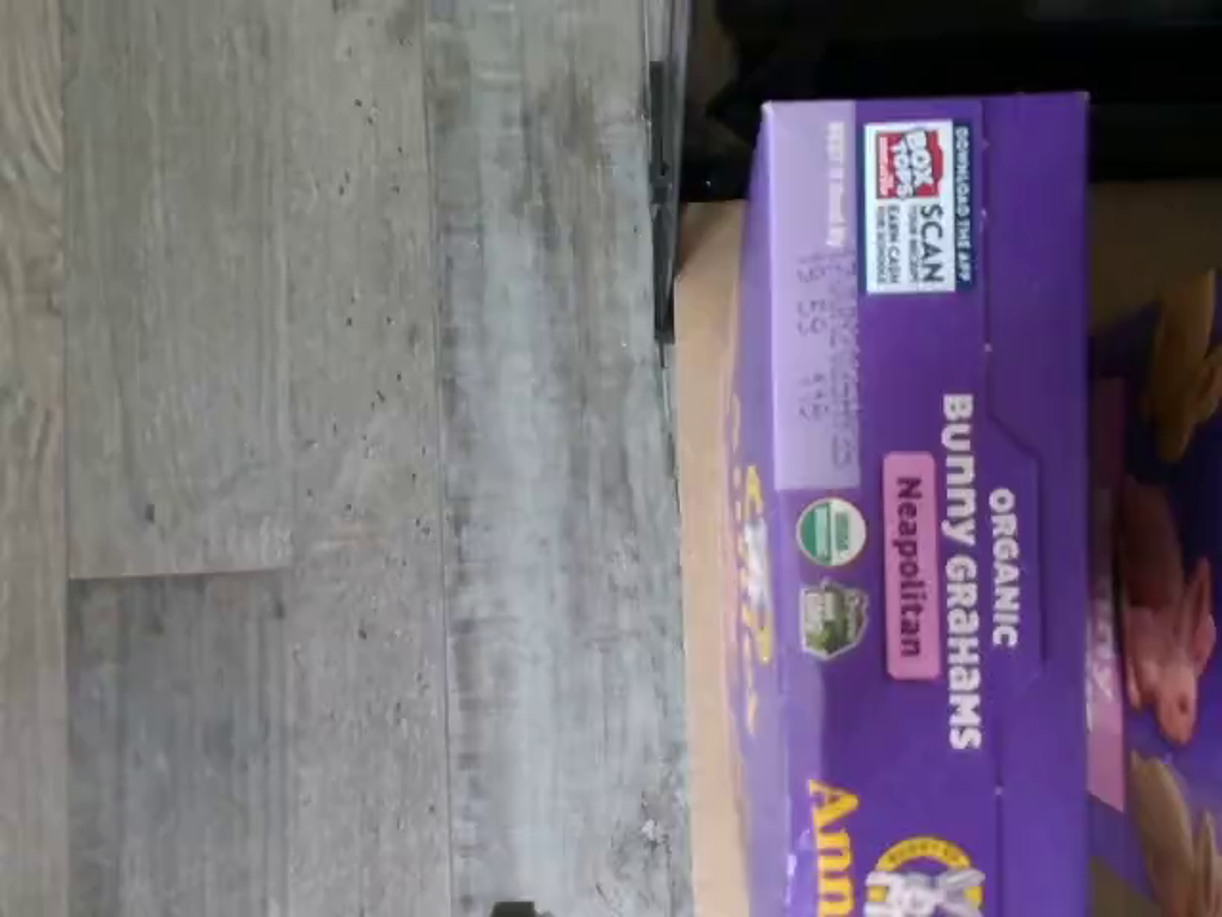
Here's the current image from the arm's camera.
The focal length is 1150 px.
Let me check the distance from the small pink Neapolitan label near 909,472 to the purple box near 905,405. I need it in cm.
1.0

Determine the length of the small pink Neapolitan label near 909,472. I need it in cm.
3.2

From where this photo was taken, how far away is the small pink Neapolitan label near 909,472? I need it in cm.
16.3

